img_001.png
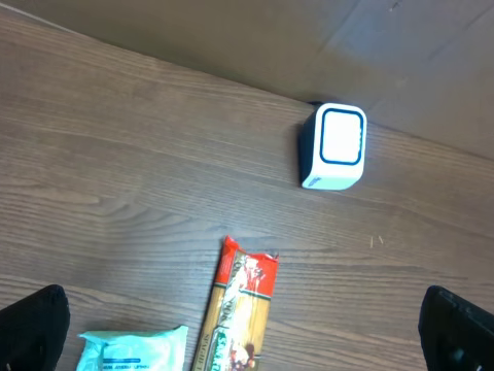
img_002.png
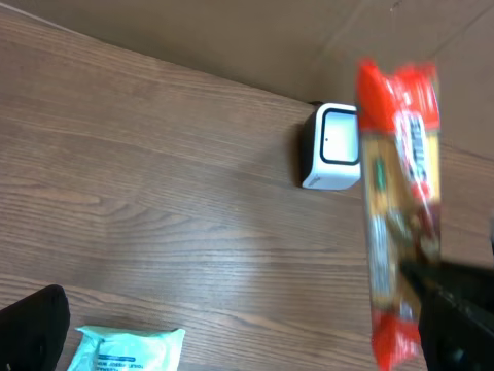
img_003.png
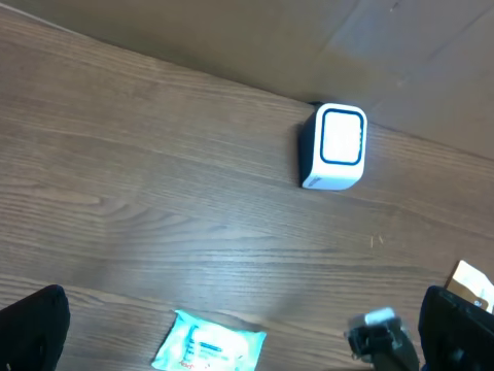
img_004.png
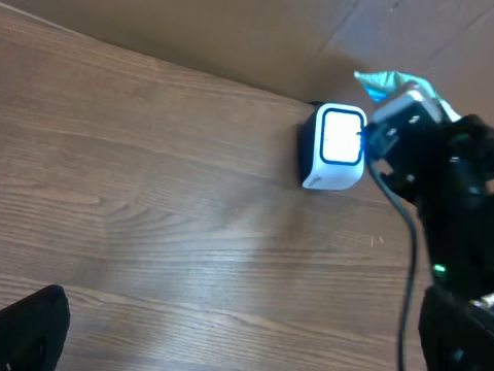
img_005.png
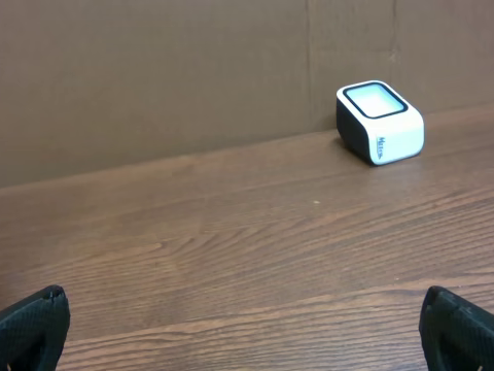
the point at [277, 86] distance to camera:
594 millimeters.
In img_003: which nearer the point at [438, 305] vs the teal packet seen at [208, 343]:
The point at [438, 305].
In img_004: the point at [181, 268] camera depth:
474 millimeters.
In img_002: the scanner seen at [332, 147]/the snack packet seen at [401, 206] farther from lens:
The scanner.
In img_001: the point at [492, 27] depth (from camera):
414 millimeters.
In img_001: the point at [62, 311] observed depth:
92 millimeters.
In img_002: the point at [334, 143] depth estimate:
521 millimeters.
